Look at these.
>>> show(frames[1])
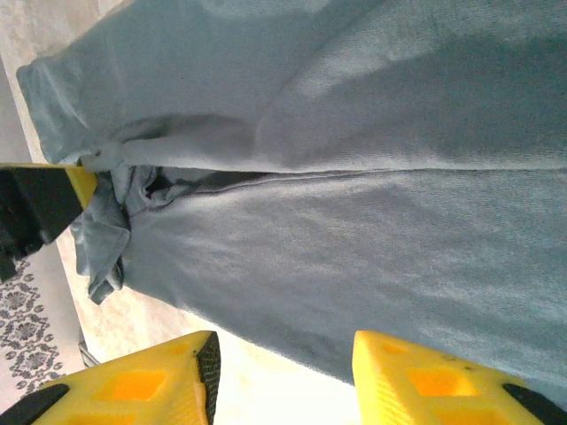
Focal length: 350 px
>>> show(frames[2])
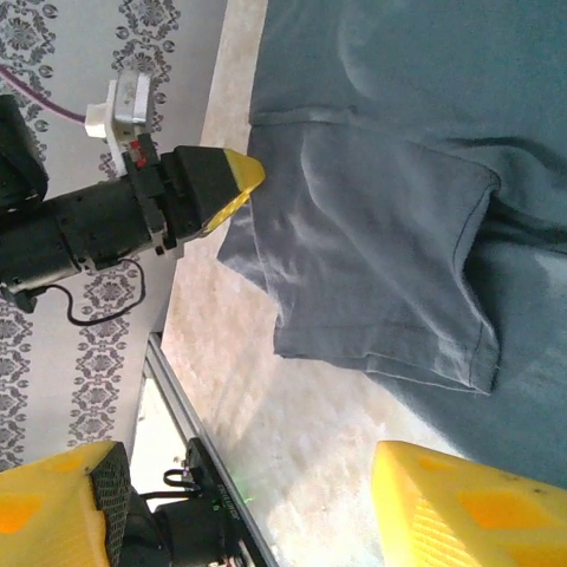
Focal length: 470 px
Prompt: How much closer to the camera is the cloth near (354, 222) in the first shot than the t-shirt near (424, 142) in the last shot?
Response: 3.0 inches

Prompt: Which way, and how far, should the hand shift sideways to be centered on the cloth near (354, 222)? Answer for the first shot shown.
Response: 1.4 inches right

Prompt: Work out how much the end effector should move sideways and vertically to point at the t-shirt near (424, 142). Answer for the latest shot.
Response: 3.8 inches right / 1.4 inches up

